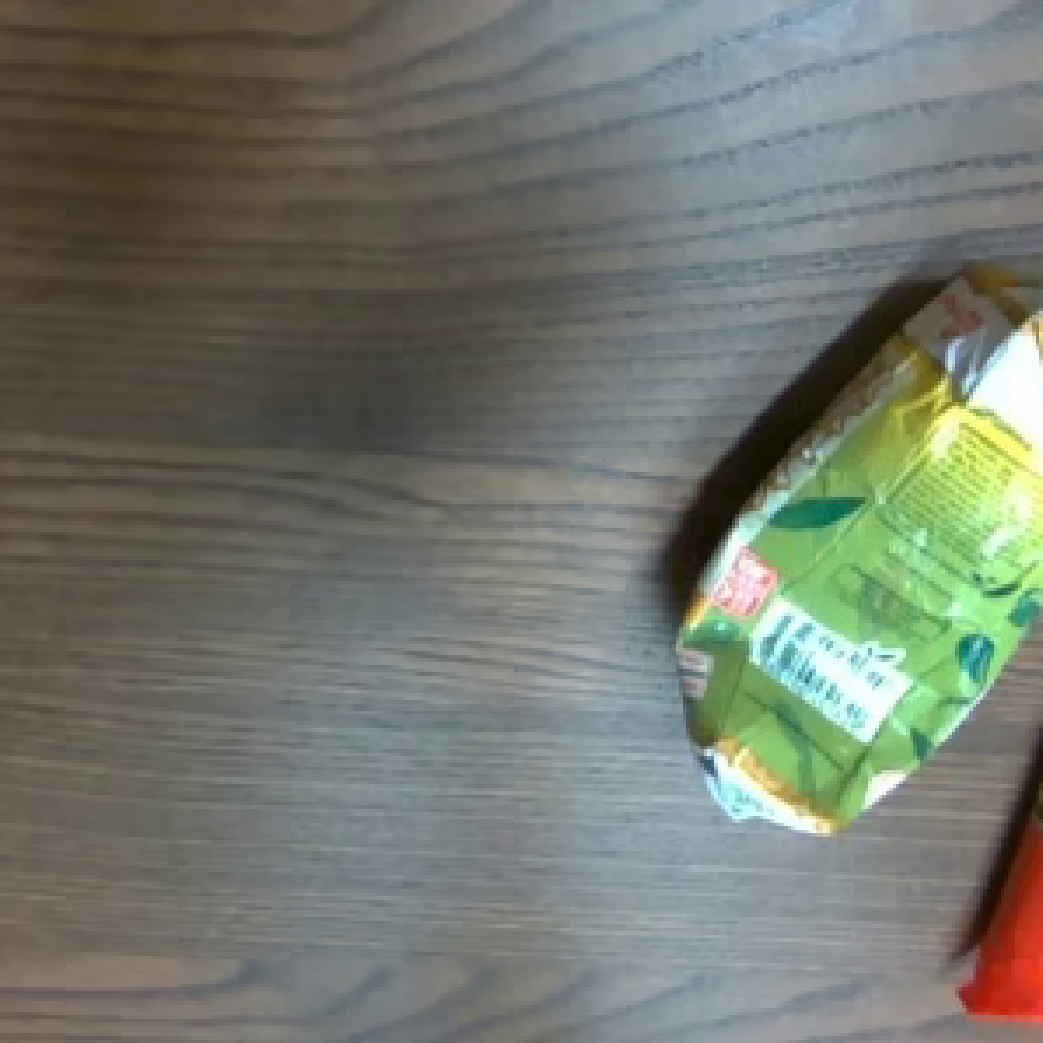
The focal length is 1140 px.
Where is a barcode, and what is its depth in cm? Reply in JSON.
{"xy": [838, 673], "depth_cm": 26.2}
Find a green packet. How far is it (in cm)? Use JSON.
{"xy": [915, 523], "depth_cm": 24.4}
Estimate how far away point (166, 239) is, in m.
0.269
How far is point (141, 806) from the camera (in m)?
0.321
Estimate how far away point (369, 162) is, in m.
0.264
